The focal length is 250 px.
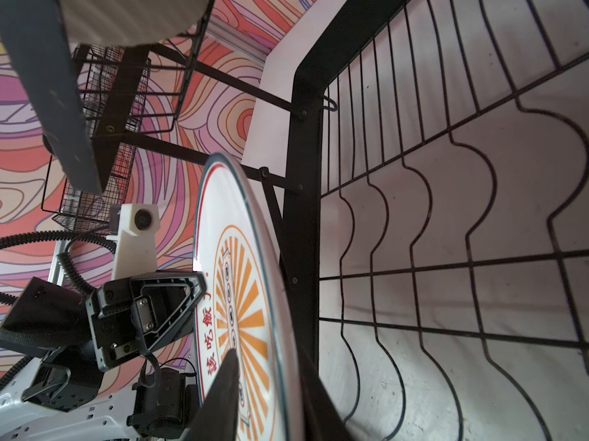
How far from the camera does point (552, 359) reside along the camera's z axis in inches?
5.40

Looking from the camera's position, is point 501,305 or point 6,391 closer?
point 501,305

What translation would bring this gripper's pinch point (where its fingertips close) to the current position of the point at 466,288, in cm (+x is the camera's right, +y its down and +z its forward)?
(11.7, -1.2, 7.4)

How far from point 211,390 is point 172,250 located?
701mm

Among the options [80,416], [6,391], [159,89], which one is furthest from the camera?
[159,89]

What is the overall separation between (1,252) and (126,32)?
0.735 meters

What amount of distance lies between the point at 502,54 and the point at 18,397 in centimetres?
53.6

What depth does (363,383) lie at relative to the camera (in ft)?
0.692

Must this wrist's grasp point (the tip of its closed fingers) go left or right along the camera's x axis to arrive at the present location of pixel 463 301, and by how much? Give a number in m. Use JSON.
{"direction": "right", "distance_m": 0.116}

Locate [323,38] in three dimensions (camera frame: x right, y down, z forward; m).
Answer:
(0.029, -0.187, 0.277)

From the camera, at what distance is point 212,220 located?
0.533 ft

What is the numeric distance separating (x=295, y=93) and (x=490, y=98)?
0.644 feet

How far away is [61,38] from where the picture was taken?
0.061 metres

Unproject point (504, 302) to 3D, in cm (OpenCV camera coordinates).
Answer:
(11.2, 4.2, 15.3)

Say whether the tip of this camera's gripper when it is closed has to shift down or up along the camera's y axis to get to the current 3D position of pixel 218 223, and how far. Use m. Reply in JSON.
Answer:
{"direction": "up", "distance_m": 0.048}

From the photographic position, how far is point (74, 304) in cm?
23.1

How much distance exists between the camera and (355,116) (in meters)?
0.272

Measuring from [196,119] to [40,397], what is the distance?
628mm

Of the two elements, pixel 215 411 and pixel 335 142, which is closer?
pixel 215 411

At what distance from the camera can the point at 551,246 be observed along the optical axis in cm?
14.2

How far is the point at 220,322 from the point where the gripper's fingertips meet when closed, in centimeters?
7.9

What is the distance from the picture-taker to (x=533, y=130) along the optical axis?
15.5 cm

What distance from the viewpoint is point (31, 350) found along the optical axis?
0.206 m

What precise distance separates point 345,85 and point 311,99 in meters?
0.041

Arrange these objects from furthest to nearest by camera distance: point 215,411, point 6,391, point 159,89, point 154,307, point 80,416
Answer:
point 159,89, point 80,416, point 6,391, point 154,307, point 215,411

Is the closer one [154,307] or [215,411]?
[215,411]

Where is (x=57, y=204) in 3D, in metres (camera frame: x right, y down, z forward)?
(-0.569, -0.035, 0.520)
